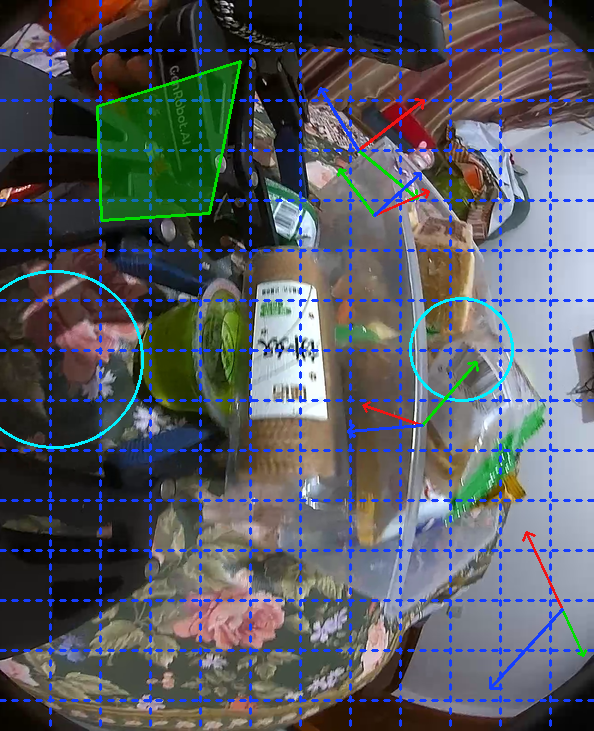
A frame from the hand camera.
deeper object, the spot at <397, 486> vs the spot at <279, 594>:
spot at <279, 594>
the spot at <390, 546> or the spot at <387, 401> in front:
spot at <390, 546>
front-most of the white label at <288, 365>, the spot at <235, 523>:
white label at <288, 365>
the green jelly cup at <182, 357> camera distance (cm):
9
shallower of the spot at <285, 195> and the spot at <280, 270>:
spot at <280, 270>
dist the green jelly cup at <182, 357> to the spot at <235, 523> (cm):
8
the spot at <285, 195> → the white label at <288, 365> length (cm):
11
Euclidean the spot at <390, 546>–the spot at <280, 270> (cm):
12
